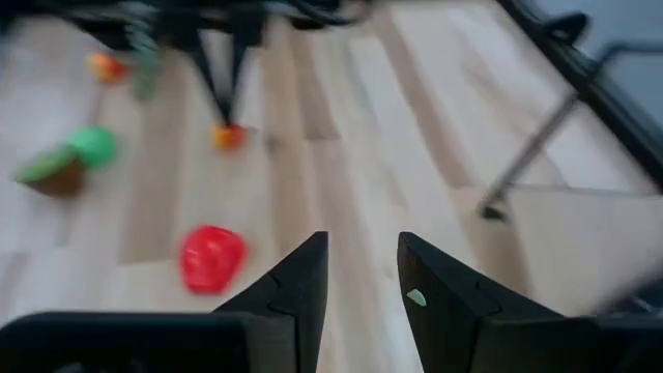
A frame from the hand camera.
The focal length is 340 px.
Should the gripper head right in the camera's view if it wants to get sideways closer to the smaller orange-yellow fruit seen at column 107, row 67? no
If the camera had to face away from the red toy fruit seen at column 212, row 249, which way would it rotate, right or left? right
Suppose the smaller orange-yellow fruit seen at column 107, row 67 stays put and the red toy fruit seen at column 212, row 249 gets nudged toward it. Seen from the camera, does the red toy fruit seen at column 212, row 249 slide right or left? left
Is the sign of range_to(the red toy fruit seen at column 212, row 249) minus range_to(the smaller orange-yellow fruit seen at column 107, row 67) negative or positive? negative
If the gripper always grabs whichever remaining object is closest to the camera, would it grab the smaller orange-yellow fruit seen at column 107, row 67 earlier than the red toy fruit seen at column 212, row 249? no
